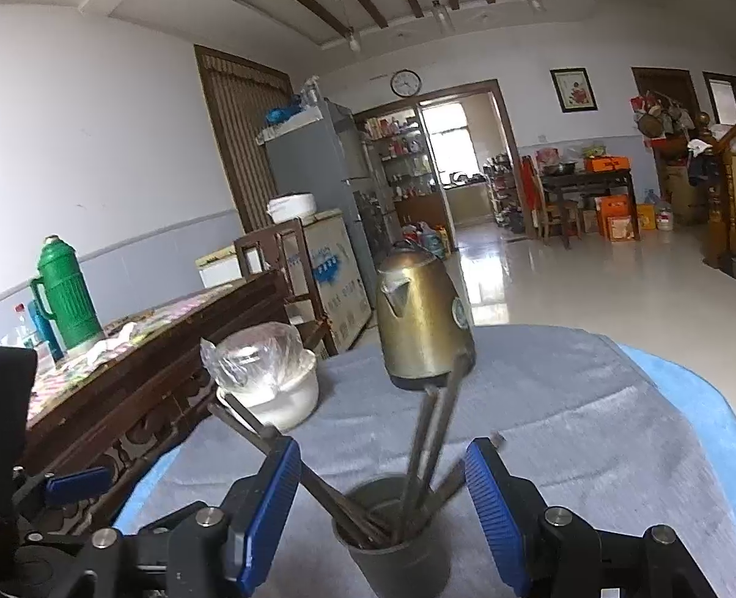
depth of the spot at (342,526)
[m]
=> 0.247 m
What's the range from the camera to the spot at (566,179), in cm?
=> 341.0 cm
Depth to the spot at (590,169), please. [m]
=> 3.192 m
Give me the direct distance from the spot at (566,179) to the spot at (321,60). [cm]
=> 297.3 cm
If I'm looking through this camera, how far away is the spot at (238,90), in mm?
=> 2711 mm
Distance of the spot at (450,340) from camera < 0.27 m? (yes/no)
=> no
